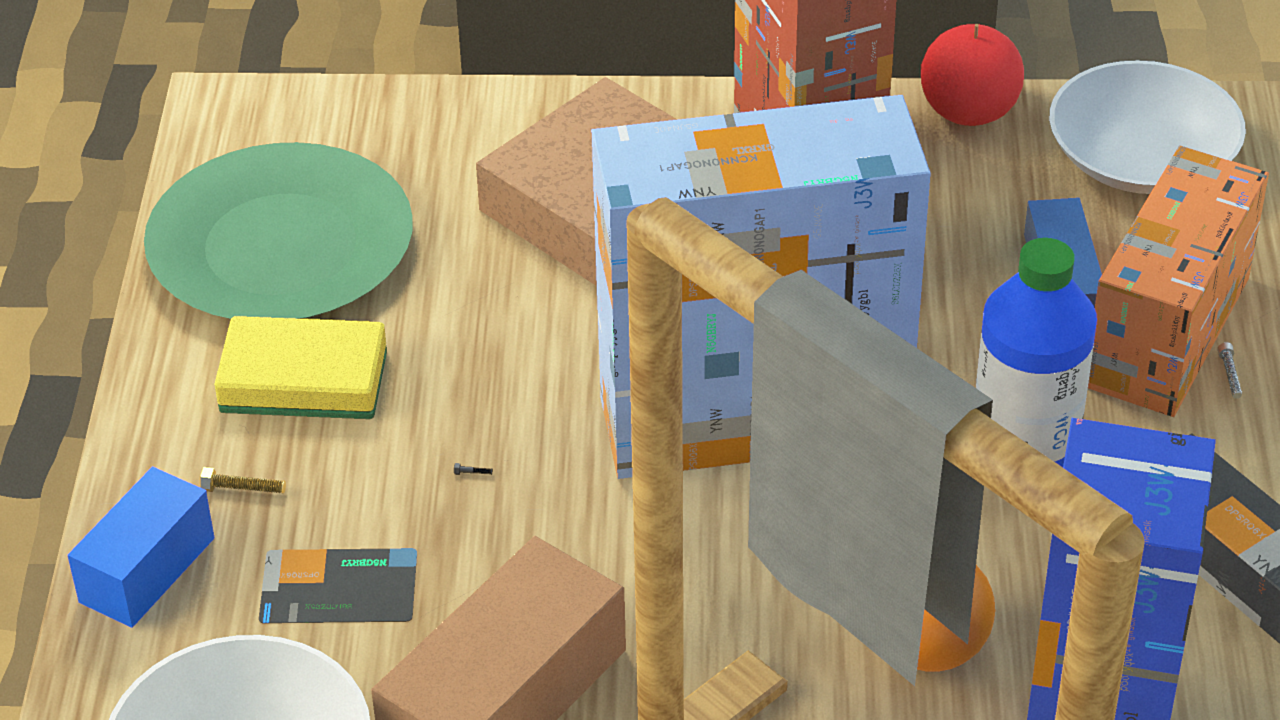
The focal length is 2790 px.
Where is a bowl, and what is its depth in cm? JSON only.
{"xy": [1142, 121], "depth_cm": 184.7}
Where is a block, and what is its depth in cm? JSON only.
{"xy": [141, 546], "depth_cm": 154.3}
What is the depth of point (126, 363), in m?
1.703
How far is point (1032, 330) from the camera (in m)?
1.547
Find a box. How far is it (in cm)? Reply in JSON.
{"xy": [1175, 279], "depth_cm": 161.5}
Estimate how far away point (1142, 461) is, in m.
1.345
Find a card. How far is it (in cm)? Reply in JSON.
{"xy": [338, 585], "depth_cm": 157.3}
